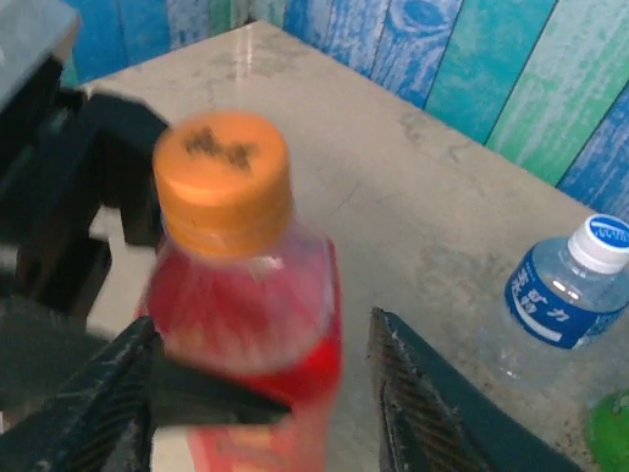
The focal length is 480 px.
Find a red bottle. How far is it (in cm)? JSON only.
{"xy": [242, 301], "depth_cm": 11.4}
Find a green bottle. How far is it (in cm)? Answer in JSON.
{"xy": [617, 429], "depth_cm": 31.6}
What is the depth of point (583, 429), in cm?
35.4
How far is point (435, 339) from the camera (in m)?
0.401
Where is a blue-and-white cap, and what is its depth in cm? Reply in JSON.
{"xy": [603, 245], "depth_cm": 27.8}
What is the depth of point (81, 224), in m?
0.159
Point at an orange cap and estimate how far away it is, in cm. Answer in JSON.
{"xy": [224, 160], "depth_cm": 9.8}
